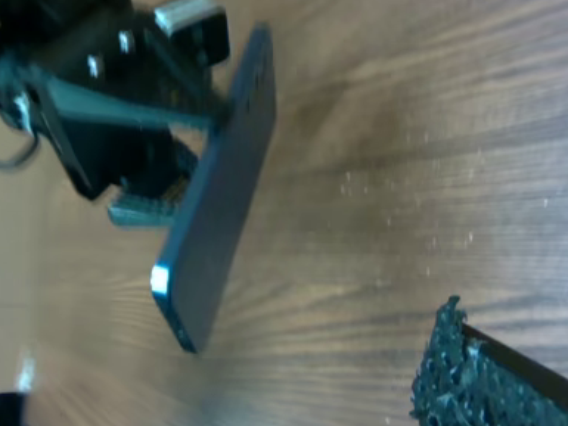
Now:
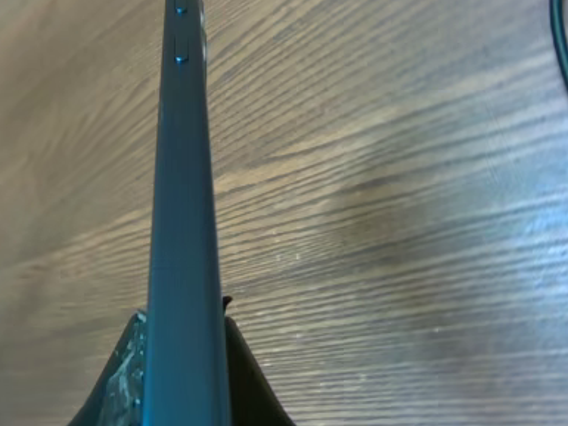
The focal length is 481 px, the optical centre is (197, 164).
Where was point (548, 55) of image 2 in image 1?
out of view
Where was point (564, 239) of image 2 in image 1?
out of view
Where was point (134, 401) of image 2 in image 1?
on the gripper
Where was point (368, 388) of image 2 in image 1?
[472, 246]
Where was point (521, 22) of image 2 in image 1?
out of view
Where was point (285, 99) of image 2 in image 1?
out of view
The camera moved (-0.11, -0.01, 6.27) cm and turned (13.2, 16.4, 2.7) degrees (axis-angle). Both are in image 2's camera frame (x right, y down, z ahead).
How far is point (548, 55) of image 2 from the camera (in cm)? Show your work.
Match in image 1: out of view, so can't triangulate
Depth by eye ≈ 21.9 cm
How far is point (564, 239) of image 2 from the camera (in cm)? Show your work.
Match in image 1: out of view, so can't triangulate
Depth by eye ≈ 19.5 cm
